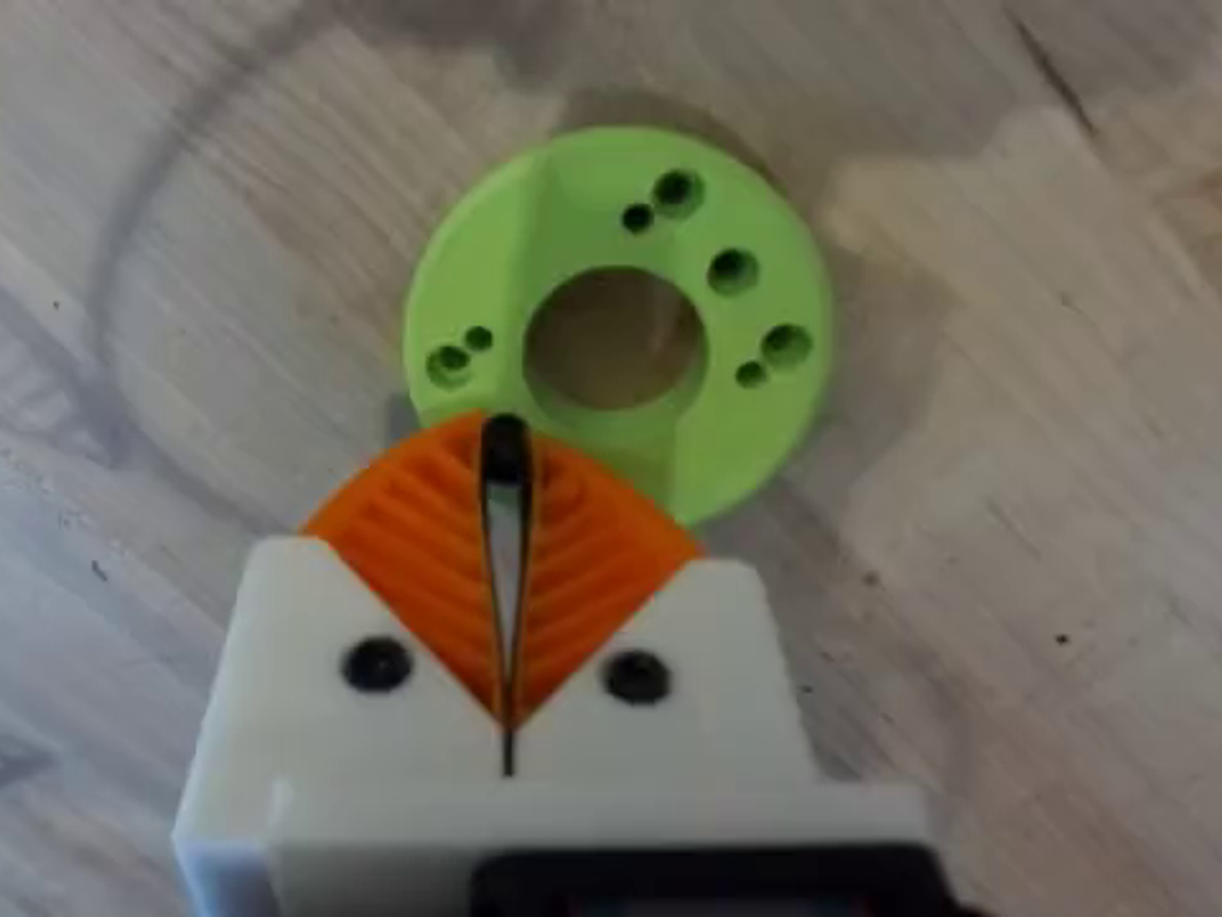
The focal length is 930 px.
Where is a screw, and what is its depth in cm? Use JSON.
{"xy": [502, 459], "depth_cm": 18.2}
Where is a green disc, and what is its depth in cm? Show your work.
Pixel: (777, 406)
Opposite edges: (433, 234), (824, 381)
Size in pixels = √((824 - 433)² + (381 - 234)²) = 418 px
Real size ≈ 8.5 cm
Depth = focal length · real size / size in pixels = 930 · 8.5 / 418 = 18.9 cm
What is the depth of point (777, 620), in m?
0.23
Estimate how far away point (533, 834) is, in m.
0.11
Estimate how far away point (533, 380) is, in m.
0.21
